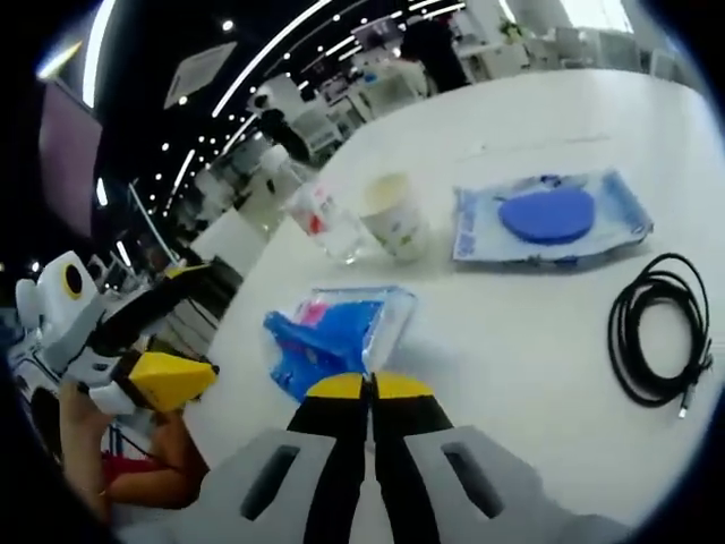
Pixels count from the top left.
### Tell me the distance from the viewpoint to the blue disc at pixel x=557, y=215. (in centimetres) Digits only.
17.1

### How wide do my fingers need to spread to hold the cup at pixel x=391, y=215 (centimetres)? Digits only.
5.2

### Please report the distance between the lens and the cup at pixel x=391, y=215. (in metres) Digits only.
0.211

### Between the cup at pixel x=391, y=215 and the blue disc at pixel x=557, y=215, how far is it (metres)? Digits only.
0.163

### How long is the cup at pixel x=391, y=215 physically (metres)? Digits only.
0.094

